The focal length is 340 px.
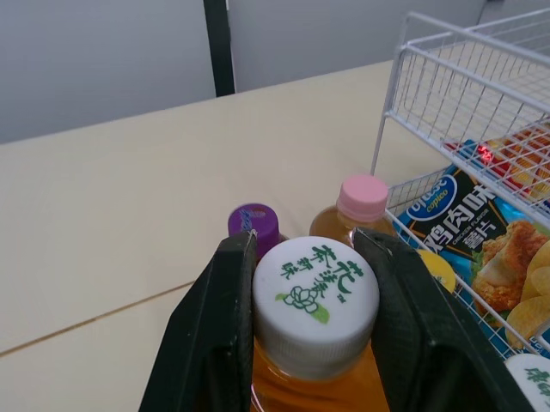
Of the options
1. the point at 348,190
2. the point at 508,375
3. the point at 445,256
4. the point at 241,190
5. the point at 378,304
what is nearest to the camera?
the point at 508,375

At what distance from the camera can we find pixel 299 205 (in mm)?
420

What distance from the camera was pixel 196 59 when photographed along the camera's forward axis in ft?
2.309

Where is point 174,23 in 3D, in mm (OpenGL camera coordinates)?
(-199, 354, -645)

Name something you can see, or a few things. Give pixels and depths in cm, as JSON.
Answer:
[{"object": "white bottle cap", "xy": [315, 297], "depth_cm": 7.6}, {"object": "blue snack bag", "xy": [448, 214], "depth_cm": 29.2}]

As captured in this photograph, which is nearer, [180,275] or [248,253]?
[248,253]

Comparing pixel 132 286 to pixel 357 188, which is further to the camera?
pixel 132 286

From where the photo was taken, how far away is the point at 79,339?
0.976 ft

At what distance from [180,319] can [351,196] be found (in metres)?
0.154

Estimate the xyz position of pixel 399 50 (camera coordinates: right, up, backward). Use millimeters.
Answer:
(89, 114, -244)

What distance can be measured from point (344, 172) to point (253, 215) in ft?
0.971

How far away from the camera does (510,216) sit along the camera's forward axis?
25.8 centimetres

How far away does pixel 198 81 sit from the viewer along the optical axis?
73.2 cm

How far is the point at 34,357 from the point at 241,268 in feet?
1.027

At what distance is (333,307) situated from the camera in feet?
0.242

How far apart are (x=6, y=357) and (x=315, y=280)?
33.7cm

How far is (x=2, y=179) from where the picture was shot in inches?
18.48

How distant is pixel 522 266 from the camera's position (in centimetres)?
24.7
